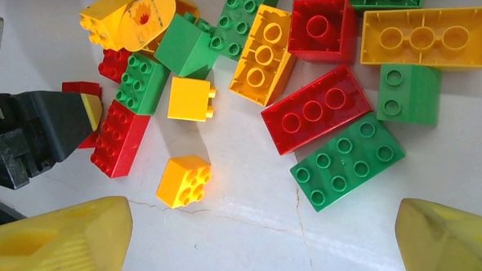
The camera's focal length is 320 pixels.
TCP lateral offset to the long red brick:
Left by 0.124 meters
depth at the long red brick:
0.277 meters
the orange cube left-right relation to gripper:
Left
